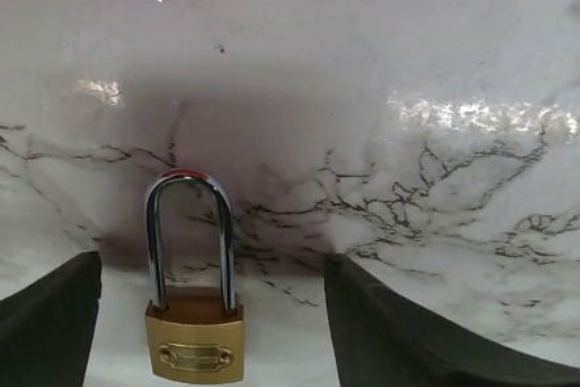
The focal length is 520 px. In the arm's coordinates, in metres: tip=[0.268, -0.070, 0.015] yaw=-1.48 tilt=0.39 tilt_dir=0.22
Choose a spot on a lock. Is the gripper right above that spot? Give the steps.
Lock: at (194, 324)
Where the gripper would land: (213, 256)
Gap right in the image ~ -0.006 m
Gap up in the image ~ -0.018 m
Image right, in the arm's axes = (cos(yaw), sin(yaw)) = (cos(-1.48), sin(-1.48)) = (0.091, -0.996)
Image up, in the arm's axes = (-sin(yaw), cos(yaw)) = (0.996, 0.091)
Move = gap right * image right + gap up * image up = -0.006 * (0.091, -0.996) + (-0.018) * (0.996, 0.091) = (-0.018, 0.004) m
Goal = tip + move = (0.268, -0.070) + (-0.018, 0.004) = (0.250, -0.066) m
Length of the move = sqrt((-0.018)**2 + 0.004**2) = 0.018 m
Lined up (within 0.02 m)? 0.018 < 0.02, so yes
